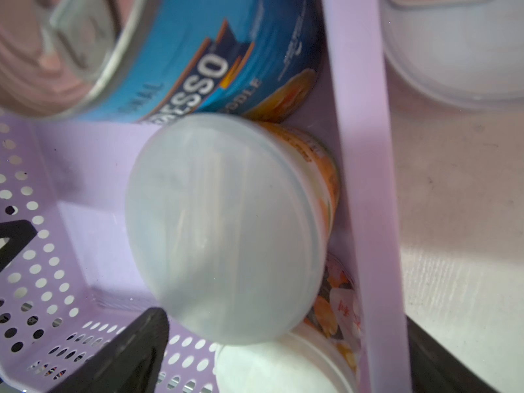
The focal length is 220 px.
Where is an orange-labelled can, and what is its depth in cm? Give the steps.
Position in the image: (221, 221)
Opposite edges: (202, 337), (248, 120)
Span in pixels = √((248 − 202)² + (337 − 120)²) = 222 px
True span ≈ 7.8 cm
Distance from the camera = focal length × true span / span in pixels = 220 × 7.8 / 222 = 7.7 cm
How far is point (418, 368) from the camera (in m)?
0.062
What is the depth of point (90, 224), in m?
0.243
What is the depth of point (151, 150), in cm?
7.6
